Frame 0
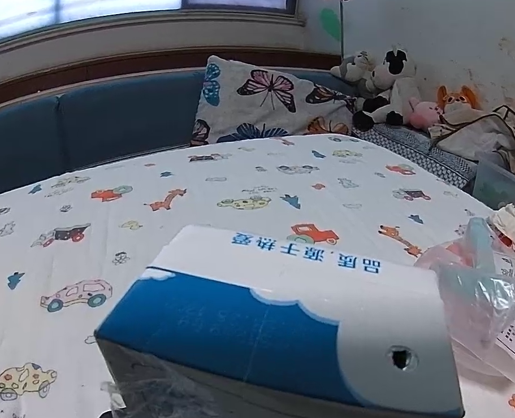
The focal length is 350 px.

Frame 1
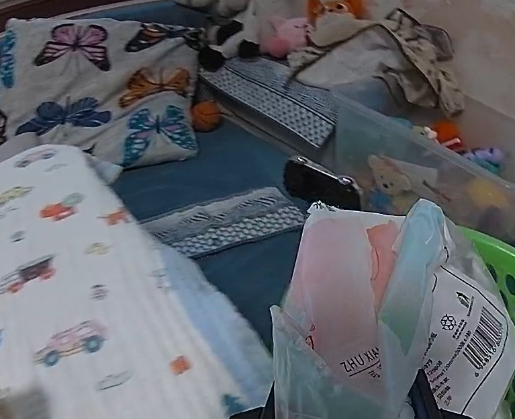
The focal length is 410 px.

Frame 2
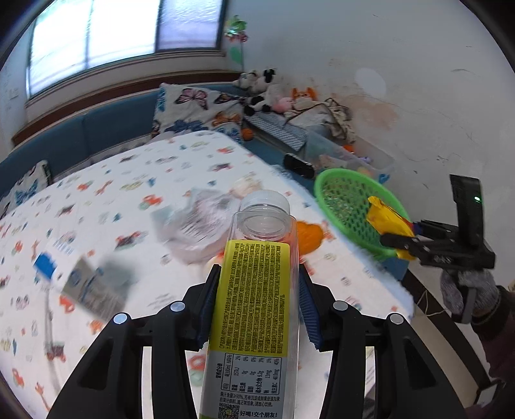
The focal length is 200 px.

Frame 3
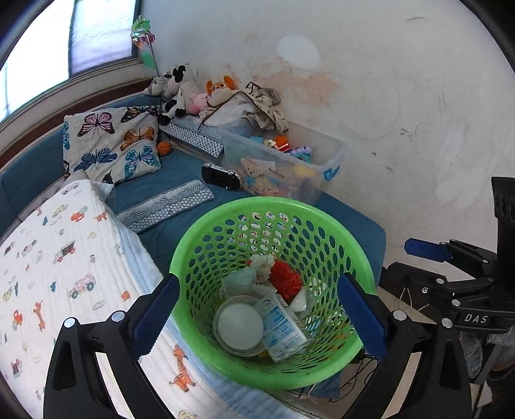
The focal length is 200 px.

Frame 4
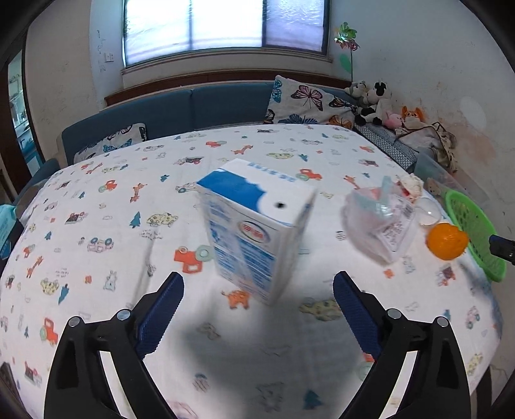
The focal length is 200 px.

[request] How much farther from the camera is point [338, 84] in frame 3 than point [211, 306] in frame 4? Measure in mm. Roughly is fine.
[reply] 415 mm
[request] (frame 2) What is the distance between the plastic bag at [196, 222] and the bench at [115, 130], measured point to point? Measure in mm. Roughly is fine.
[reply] 1134 mm
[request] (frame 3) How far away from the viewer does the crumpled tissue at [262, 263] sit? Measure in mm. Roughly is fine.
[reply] 359 mm
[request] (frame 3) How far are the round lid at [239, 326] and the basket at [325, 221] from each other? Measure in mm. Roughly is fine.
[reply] 210 mm
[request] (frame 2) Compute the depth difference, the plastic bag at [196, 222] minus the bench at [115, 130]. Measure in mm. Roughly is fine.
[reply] -644 mm
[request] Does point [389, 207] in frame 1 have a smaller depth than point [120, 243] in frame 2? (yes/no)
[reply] no
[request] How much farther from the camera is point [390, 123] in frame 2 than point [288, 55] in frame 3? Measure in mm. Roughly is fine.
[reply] 140 mm
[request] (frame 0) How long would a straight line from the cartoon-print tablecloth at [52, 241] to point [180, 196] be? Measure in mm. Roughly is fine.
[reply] 133 mm
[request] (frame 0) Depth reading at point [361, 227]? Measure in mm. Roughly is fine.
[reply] 305 mm
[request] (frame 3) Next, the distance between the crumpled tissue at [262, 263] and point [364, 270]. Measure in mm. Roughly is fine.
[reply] 183 mm
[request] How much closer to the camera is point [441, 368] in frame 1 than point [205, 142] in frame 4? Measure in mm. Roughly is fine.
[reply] 289 mm
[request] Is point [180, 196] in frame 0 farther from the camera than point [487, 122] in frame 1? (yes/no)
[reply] no
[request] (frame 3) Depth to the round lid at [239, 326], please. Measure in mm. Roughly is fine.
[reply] 267 mm
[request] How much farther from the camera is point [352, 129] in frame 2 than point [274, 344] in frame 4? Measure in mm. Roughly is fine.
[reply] 777 mm
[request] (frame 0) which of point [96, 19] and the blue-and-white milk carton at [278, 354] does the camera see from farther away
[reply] point [96, 19]
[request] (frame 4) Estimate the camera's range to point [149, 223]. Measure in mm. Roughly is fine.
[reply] 235 mm
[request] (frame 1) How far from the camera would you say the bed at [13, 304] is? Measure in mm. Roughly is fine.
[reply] 273 mm
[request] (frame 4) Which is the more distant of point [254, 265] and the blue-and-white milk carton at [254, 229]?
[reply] point [254, 265]
